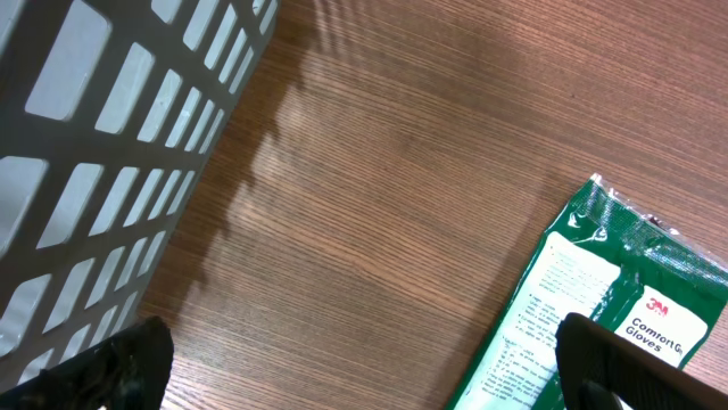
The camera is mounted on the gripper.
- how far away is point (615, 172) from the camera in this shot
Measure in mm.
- The camera is separated from point (615, 172) by 258 millimetres.
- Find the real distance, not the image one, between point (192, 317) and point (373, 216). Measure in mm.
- The direct distance between point (192, 317) and point (373, 216) works out to 140 millimetres.
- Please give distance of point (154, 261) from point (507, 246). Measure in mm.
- The vector from point (154, 261) to point (507, 246) has a length of 229 millimetres.
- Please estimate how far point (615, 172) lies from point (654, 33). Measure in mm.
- Point (654, 33) lies at a distance from point (615, 172) of about 102 millimetres.
